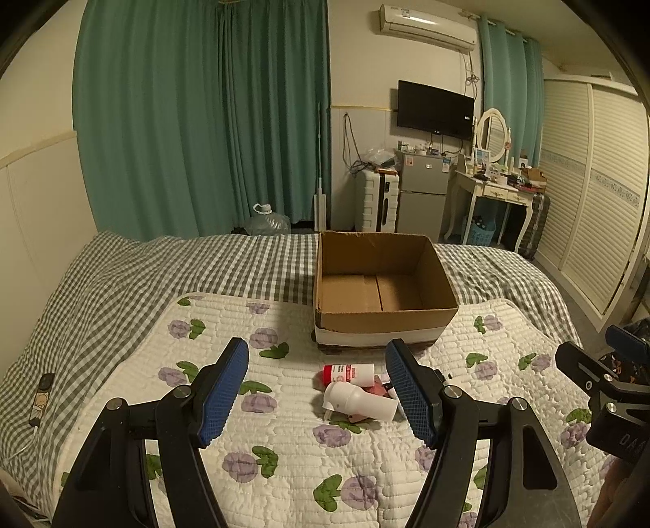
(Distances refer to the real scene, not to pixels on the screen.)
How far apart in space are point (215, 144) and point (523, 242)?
2.901m

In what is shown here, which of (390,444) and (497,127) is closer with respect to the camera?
(390,444)

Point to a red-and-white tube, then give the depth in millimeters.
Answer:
[349, 374], 337 millimeters

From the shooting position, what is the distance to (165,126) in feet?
3.339

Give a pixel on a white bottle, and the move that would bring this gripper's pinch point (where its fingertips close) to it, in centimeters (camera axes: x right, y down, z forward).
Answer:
(358,400), offset (5.5, 12.4, 16.4)

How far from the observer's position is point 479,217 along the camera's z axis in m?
1.904

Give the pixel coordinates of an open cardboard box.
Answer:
(382, 321)

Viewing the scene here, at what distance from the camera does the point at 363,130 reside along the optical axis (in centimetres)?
181.9

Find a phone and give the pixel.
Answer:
(40, 400)

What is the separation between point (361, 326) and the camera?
13.35 inches

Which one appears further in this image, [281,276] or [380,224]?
[380,224]

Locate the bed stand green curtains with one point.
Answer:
(203, 114)

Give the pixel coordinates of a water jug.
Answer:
[266,221]

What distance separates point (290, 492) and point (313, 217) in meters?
2.288

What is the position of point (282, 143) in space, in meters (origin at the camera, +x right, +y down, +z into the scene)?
(-0.294, -1.182, 1.963)

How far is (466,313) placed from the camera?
44.4cm

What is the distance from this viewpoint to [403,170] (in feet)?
5.325

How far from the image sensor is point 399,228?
6.182ft

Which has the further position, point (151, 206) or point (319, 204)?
point (319, 204)

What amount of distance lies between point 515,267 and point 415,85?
1.825 m

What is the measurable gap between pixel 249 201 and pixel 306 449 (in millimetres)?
2308

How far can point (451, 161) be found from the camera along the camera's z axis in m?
1.843

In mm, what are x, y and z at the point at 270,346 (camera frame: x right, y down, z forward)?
(-74, 112, 397)
